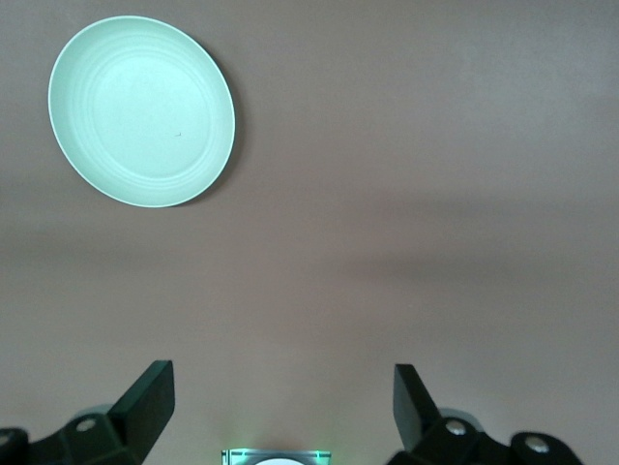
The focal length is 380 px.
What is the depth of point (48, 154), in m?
0.494
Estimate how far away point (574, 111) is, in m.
0.493
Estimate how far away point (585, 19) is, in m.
0.461
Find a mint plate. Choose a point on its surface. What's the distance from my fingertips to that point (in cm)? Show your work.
Where the fingertips would meet: at (287, 370), depth ≈ 16.4 cm
Mint plate: at (142, 110), depth ≈ 47.7 cm
Ahead = object depth - fingertip depth = 47.7 - 16.4 = 31.3 cm
Right of the fingertips ≈ -20.6 cm
Down from the fingertips ≈ -21.8 cm
Straight-line distance = √(ahead² + right² + down²) = √(31.3² + (-20.6)² + (-21.8)²) = 43.4 cm
